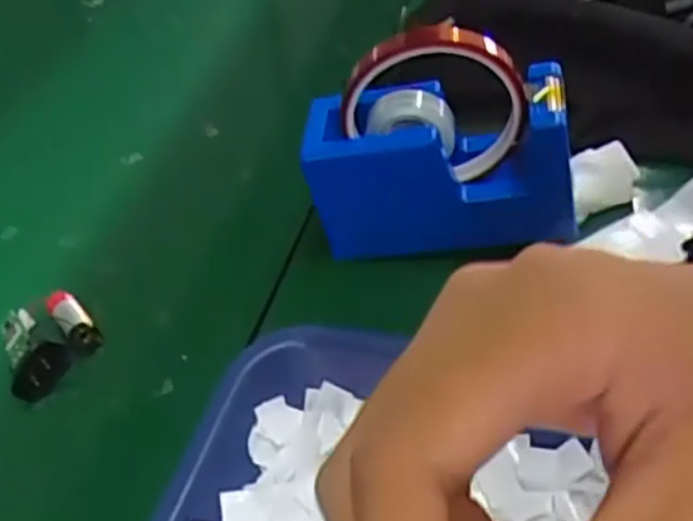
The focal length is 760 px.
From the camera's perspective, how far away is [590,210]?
0.423 meters

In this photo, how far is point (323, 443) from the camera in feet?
1.078

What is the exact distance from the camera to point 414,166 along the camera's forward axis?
0.376 metres

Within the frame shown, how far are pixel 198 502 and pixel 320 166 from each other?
0.562 ft

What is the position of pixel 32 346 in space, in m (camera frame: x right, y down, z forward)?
(-0.160, 0.044, 0.382)

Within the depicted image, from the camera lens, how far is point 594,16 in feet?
1.505

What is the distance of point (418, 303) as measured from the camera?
1.449ft

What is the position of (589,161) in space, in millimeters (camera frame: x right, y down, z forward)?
(133, -54, 422)

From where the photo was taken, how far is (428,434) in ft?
0.405

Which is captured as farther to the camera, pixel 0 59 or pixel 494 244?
pixel 0 59

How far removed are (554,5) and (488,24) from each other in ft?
0.127

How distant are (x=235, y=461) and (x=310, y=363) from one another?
0.184 feet

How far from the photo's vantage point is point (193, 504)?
295 mm

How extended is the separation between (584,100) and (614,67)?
25 millimetres

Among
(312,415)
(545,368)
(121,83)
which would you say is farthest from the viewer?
(121,83)

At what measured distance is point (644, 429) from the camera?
136 mm

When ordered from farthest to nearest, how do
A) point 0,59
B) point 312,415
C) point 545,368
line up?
point 0,59, point 312,415, point 545,368

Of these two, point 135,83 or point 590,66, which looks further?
point 135,83

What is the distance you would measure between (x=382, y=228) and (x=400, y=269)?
0.037 meters

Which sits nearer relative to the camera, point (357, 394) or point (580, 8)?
point (357, 394)

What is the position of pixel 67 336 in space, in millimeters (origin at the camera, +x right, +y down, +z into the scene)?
(-146, 40, 394)

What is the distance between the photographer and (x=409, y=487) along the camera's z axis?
0.397 feet

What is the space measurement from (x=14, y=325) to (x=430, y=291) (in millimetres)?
226
